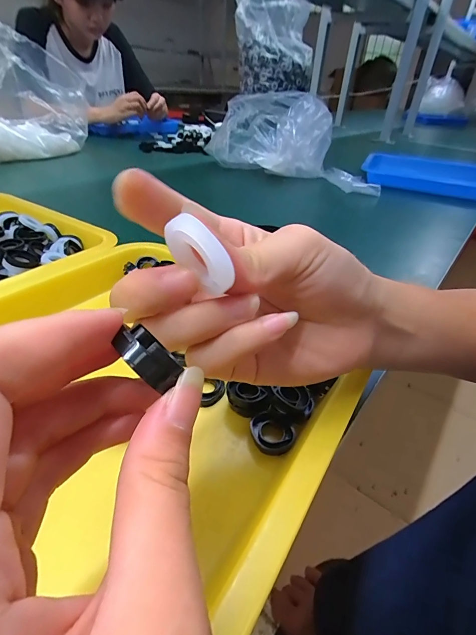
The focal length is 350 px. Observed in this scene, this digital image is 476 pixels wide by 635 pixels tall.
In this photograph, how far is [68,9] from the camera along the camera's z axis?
1.00 m

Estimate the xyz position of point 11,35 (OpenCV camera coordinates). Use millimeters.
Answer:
(-474, -589, 724)

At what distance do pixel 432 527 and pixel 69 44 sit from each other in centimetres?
147.7

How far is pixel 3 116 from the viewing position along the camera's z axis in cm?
79.4

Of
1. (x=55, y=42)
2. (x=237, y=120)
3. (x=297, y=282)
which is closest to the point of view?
(x=297, y=282)

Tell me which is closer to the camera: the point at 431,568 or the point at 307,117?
the point at 431,568

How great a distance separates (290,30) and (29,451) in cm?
203.1

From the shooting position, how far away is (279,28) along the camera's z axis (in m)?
1.57

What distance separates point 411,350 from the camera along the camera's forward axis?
7.62 inches

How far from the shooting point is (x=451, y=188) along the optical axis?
2.230 ft

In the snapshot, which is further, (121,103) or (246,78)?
(246,78)

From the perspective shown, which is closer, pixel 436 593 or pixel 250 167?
pixel 436 593

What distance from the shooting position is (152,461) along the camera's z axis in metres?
0.09

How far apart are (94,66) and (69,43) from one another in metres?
0.10

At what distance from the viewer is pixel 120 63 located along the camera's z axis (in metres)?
1.24

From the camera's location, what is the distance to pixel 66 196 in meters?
0.67

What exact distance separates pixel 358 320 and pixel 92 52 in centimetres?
144.6

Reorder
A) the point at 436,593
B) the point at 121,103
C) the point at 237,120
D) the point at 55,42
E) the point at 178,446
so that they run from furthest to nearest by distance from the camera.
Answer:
the point at 55,42 > the point at 121,103 > the point at 237,120 > the point at 436,593 > the point at 178,446

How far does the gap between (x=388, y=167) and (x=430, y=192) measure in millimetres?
267

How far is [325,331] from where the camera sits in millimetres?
155

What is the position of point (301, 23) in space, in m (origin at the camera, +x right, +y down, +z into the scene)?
(0.291, -1.337, 1.573)

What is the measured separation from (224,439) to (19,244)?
0.972 ft

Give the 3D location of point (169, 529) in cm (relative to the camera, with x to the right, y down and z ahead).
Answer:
(-1.5, 4.6, 7.5)
